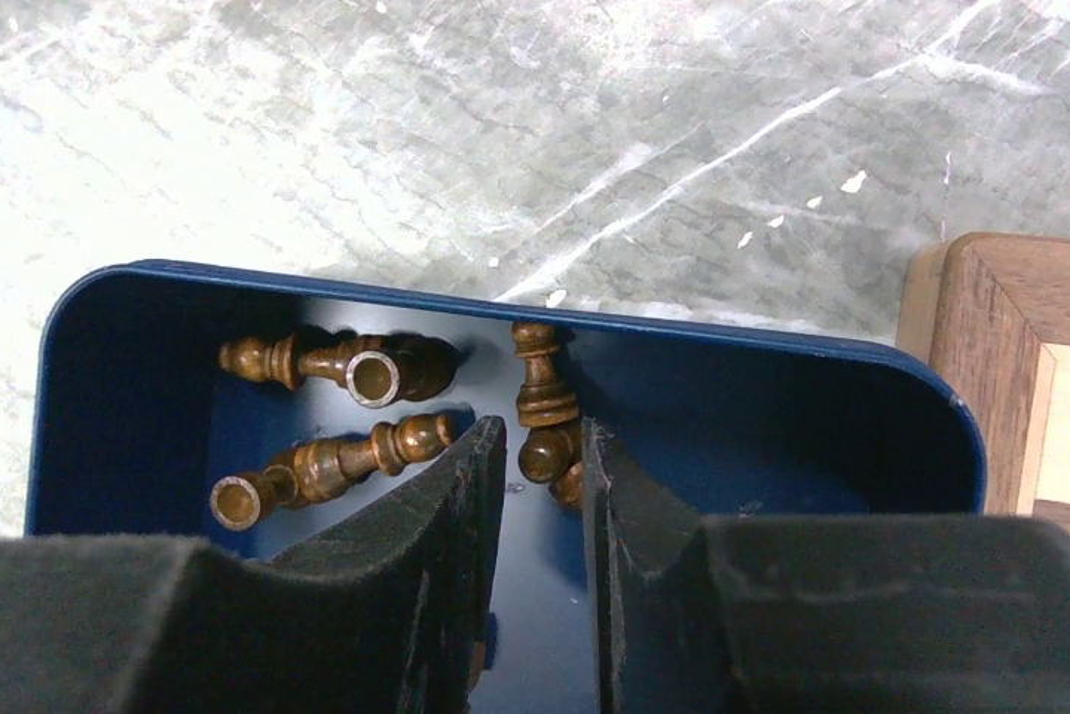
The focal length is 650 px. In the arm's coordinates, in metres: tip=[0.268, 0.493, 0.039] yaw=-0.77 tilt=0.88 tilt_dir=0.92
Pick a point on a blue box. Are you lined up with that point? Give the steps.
Blue box: at (776, 423)
Spot straight below the gripper: (549, 430)
Gap right in the image ≈ 0.056 m
Gap up in the image ≈ 0.001 m
Image right, in the arm's axes = (cos(yaw), sin(yaw)) = (cos(-0.77), sin(-0.77)) = (0.718, -0.696)
Image up, in the arm's axes = (-sin(yaw), cos(yaw)) = (0.696, 0.718)
Move = gap right × image right + gap up × image up = 0.056 × (0.718, -0.696) + 0.001 × (0.696, 0.718) = (0.041, -0.038) m
New position = tip + move = (0.268, 0.493) + (0.041, -0.038) = (0.309, 0.455) m
Distance to move = √(0.041² + (-0.038)²) = 0.056 m
Lined up (within 0.02 m)? 0.056 ≥ 0.02, so no
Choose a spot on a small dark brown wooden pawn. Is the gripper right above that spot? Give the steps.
Small dark brown wooden pawn: at (544, 397)
Spot straight below the gripper: (549, 430)
Gap right in the image ≈ -0.001 m
Gap up in the image ≈ 0.009 m
Image right, in the arm's axes = (cos(yaw), sin(yaw)) = (cos(-0.77), sin(-0.77)) = (0.718, -0.696)
Image up, in the arm's axes = (-sin(yaw), cos(yaw)) = (0.696, 0.718)
Move = gap right × image right + gap up × image up = -0.001 × (0.718, -0.696) + 0.009 × (0.696, 0.718) = (0.006, 0.007) m
New position = tip + move = (0.268, 0.493) + (0.006, 0.007) = (0.274, 0.500) m
Distance to move = √(0.006² + 0.007²) = 0.009 m
Lined up (within 0.02 m)? 0.009 < 0.02, so yes
